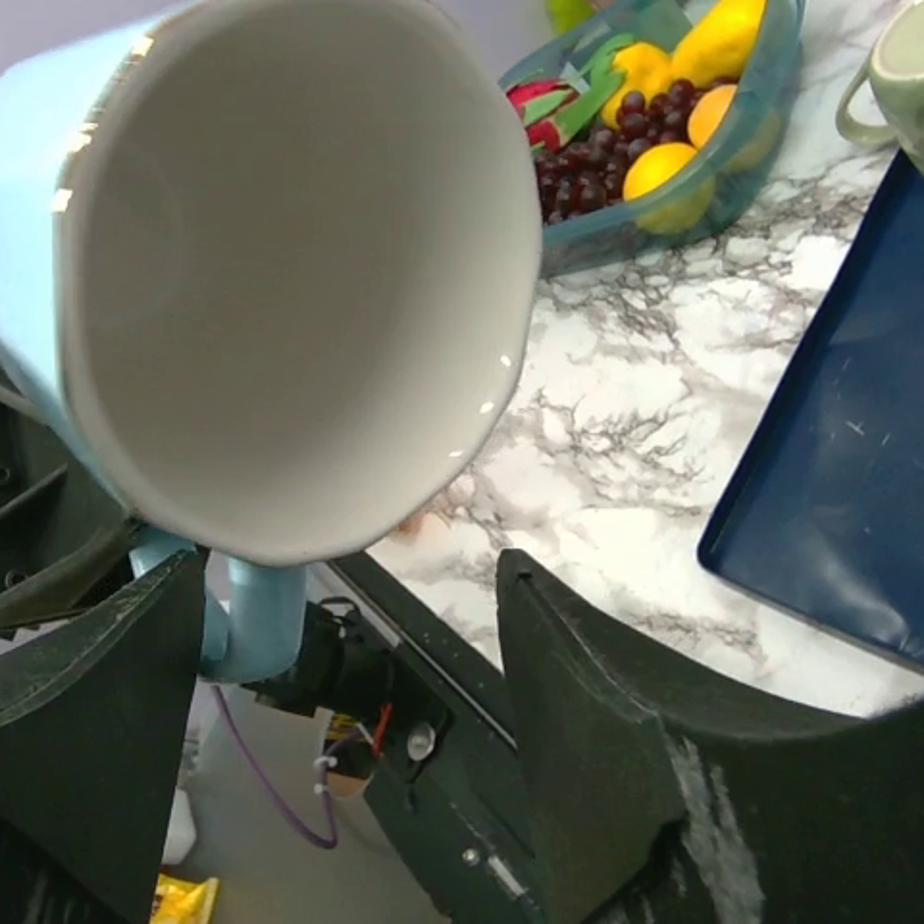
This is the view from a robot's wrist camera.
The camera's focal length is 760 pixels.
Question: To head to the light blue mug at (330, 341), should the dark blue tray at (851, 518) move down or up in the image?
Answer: up

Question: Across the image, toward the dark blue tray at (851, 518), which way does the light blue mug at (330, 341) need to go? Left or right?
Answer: right

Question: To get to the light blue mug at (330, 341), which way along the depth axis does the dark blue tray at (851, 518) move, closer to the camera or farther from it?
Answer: closer

